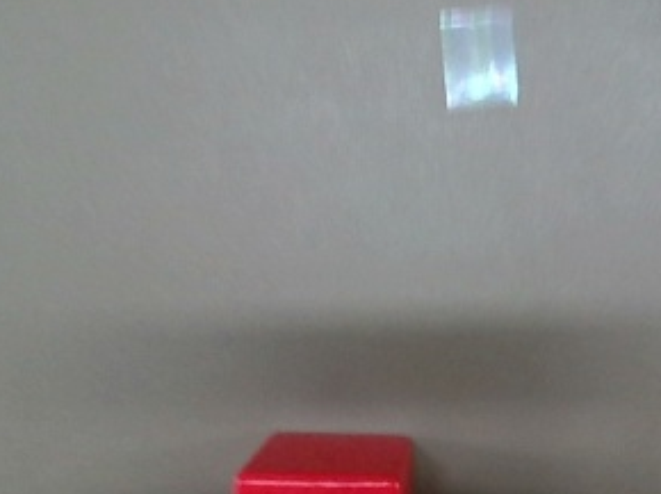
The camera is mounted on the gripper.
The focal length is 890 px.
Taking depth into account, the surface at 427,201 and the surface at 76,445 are 15.0 cm apart.
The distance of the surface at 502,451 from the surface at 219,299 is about 11.1 cm.
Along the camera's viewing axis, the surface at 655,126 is 28.8 cm out.
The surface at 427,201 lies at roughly 30.0 cm from the camera.
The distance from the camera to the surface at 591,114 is 29.1 cm.
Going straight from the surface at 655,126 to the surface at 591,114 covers 2.2 cm.
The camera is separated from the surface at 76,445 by 32.1 cm.
